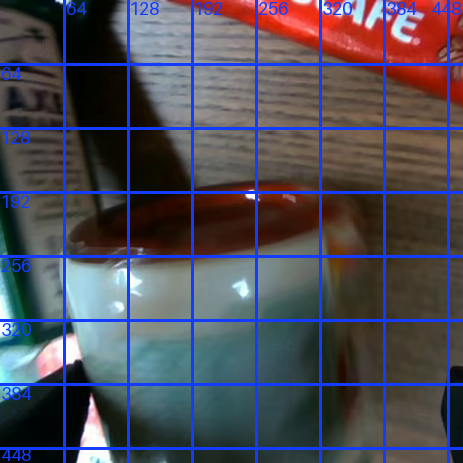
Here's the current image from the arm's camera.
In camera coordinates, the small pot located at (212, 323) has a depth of 70 mm.
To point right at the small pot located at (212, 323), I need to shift 9 mm left and 28 mm up.
